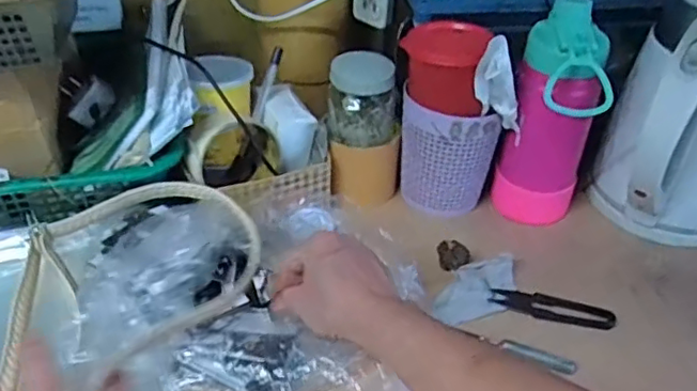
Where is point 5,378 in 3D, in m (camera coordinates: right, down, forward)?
(-0.232, 0.124, 0.441)

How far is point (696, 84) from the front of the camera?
0.50 metres

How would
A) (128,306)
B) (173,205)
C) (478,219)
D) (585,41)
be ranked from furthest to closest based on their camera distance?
(478,219), (173,205), (585,41), (128,306)

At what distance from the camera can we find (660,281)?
1.905ft

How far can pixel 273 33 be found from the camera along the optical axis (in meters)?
0.68

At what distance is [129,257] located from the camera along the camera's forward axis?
49.7 cm

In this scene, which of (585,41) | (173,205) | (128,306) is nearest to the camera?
(128,306)

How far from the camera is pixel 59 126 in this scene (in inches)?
24.47

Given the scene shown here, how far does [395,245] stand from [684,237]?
28.1cm

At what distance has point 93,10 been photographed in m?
0.67

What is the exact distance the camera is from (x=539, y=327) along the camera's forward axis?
0.59 meters

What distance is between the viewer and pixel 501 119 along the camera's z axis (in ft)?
1.88

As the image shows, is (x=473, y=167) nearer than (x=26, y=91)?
No

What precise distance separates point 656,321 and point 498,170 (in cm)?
19.4

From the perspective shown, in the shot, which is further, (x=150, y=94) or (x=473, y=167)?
(x=473, y=167)

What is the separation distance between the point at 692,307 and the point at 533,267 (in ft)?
0.45

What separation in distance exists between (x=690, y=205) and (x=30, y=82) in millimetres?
595

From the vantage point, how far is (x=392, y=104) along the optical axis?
0.60 metres

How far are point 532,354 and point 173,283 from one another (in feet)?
0.93

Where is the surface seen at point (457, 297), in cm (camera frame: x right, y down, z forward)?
(9.1, 8.6, 54.6)

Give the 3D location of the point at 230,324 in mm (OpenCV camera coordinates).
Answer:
(-92, 100, 504)

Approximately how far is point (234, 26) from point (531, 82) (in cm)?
36.5
